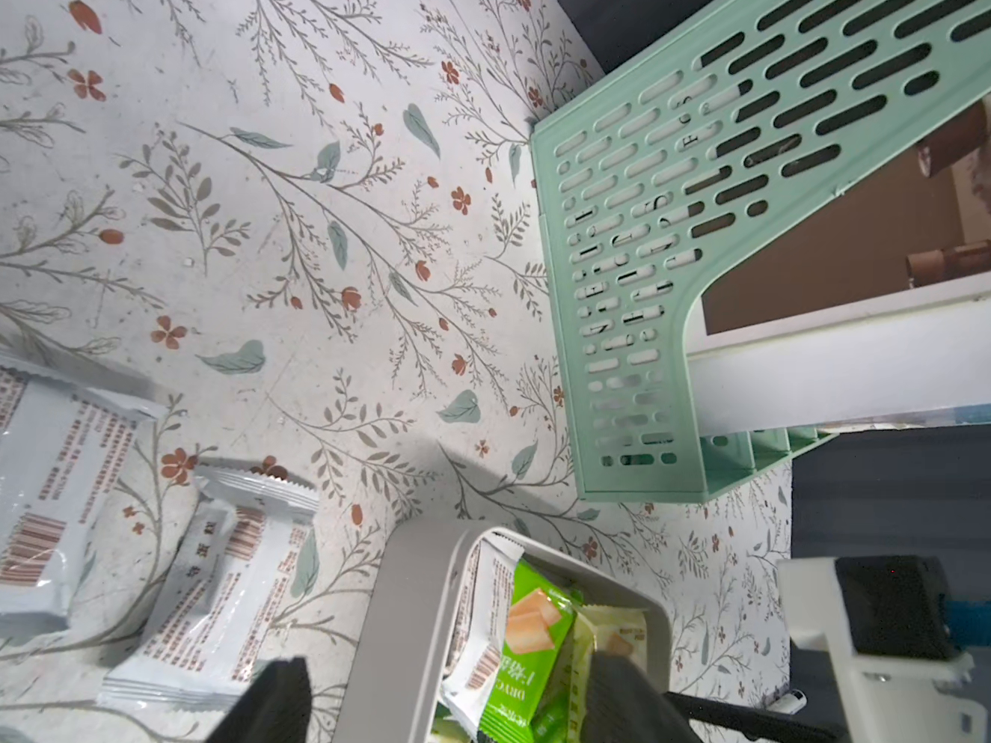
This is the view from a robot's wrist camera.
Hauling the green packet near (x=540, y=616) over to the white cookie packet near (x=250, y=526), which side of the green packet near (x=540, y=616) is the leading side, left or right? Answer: Left.
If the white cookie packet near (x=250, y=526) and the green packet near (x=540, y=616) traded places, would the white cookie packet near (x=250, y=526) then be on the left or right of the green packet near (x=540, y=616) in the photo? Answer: Right.
